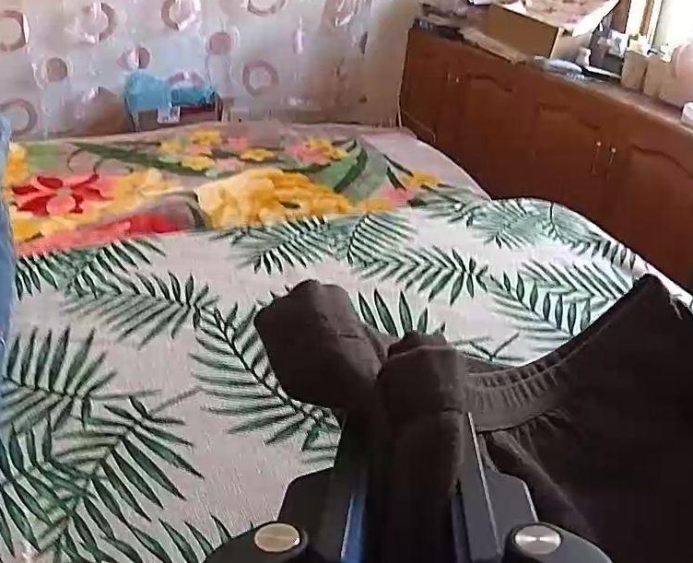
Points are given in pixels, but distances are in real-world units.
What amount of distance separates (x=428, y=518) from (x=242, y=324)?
255mm

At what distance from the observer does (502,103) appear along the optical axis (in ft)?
5.838

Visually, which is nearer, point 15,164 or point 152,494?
point 152,494

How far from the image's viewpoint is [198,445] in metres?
0.258

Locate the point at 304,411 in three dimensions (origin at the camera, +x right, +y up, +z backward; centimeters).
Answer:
(-2.2, -6.6, -28.5)

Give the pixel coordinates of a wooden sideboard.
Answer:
(606, 153)

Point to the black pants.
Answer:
(616,420)

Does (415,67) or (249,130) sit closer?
(249,130)

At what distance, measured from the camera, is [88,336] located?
0.312 metres

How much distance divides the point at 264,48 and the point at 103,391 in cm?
190.3

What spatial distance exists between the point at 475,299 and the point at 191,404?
207mm

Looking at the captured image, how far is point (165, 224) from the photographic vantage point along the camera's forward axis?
37.81 inches

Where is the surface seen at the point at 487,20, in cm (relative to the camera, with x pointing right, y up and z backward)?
(47.9, 93.1, -183.9)

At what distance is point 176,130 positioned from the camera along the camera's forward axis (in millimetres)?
1365

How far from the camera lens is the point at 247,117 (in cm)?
204.0

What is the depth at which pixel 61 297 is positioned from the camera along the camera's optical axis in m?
0.343

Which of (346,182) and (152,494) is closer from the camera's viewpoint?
(152,494)

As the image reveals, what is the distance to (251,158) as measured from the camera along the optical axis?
126.1cm

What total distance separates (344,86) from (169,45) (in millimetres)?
693
